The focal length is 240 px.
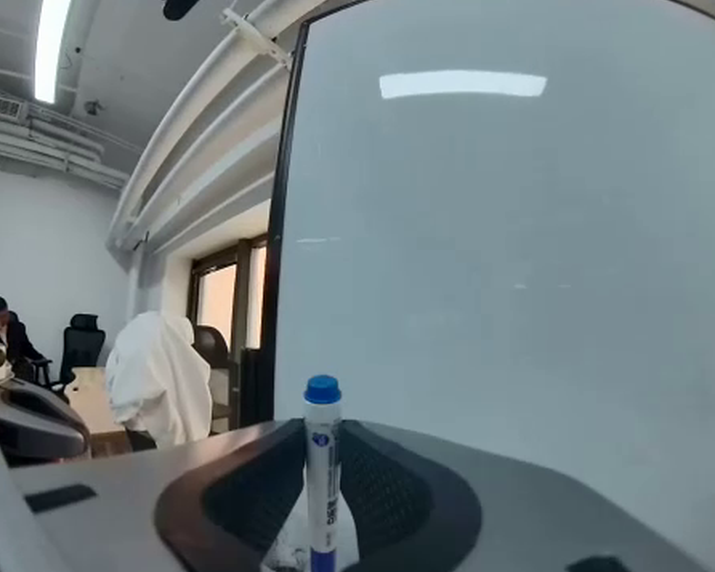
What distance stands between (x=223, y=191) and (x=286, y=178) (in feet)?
4.843

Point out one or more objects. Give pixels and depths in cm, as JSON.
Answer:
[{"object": "marker", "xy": [319, 481], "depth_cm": 9.7}]

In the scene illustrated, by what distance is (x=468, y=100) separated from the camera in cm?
19.1

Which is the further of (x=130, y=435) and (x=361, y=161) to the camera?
(x=130, y=435)

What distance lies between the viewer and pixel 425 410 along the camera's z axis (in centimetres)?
16.5

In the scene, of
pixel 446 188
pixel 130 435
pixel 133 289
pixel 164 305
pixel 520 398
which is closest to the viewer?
pixel 520 398

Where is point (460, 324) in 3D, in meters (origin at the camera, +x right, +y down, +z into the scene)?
(0.074, 0.027, 0.168)

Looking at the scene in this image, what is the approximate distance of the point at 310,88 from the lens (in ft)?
0.898

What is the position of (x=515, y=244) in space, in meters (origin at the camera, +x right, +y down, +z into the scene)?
(0.114, -0.031, 0.162)

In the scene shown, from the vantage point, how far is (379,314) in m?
0.191

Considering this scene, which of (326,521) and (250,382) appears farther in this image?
(250,382)

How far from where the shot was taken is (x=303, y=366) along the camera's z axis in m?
0.209

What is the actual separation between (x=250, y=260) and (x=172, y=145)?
2.970 feet

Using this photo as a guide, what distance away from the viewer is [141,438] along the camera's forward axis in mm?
507

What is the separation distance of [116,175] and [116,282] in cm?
125.9

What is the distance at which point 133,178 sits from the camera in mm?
1072

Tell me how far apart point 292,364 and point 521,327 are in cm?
19.0

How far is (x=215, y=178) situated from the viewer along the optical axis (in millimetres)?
1266
